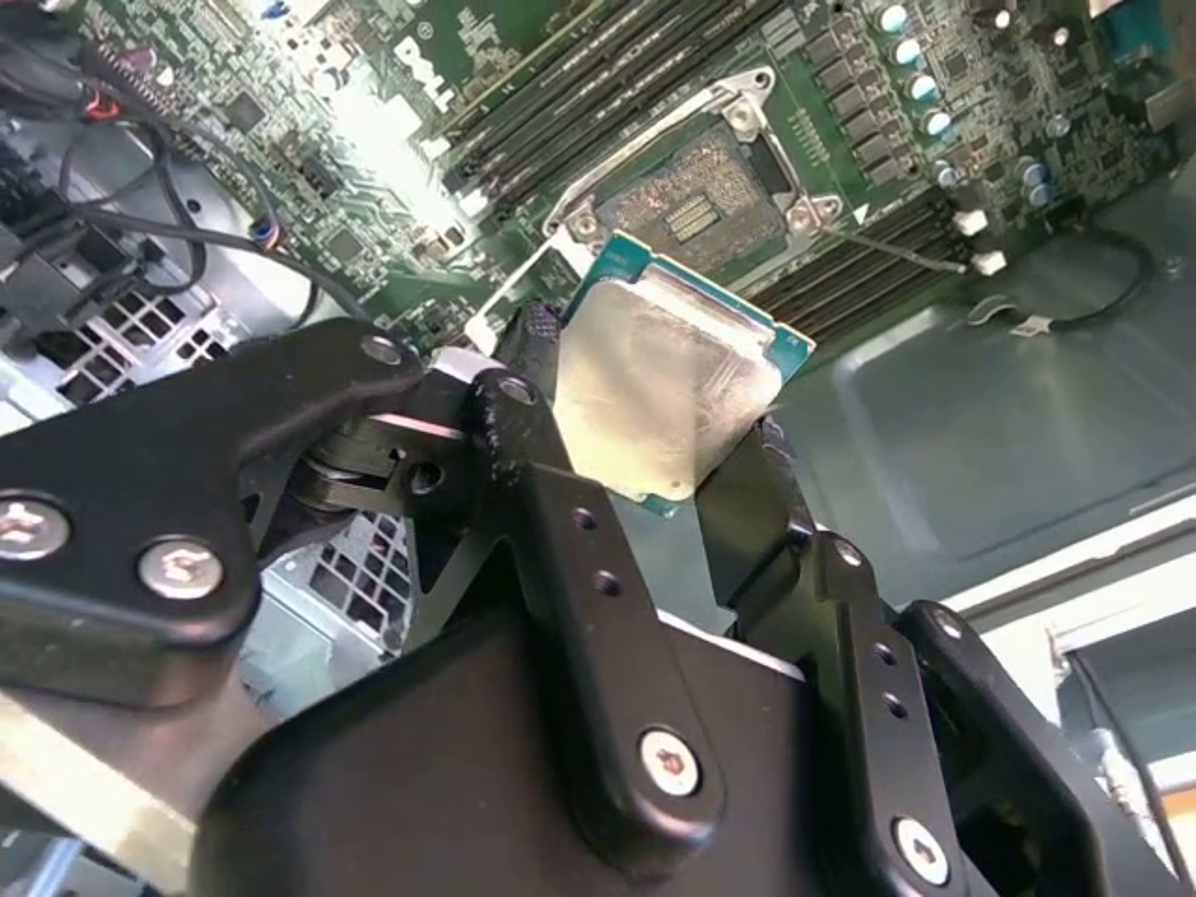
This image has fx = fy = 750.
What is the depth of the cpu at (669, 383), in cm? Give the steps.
True size ~ 4.4 cm
Edges: (573, 298), (737, 443)
Size in pixels = sqrt((737 - 573)**2 + (443 - 298)**2) = 219 px
Distance from the camera = focal length * true size / size in pixels = 750 * 4.4 / 219 = 15.1 cm
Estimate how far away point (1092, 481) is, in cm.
21.6
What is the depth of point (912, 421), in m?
0.278
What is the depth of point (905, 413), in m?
0.285
